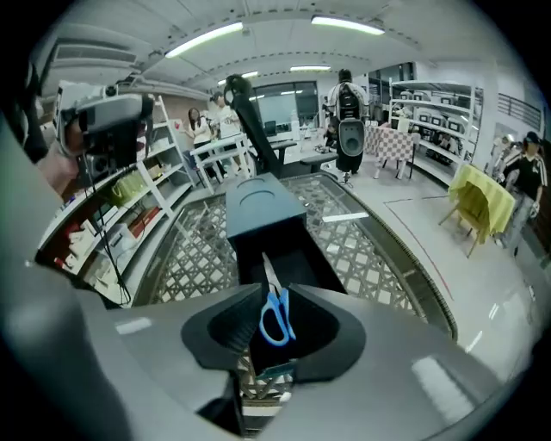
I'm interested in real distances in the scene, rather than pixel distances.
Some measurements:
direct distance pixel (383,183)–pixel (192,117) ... 3.55 meters
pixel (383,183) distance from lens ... 1.58 meters
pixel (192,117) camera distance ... 1.86 meters
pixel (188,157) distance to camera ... 2.23 meters
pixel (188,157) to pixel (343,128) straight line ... 2.79 meters
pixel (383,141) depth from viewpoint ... 1.31 meters
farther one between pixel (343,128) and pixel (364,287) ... Pixel (343,128)
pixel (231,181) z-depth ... 2.49 meters
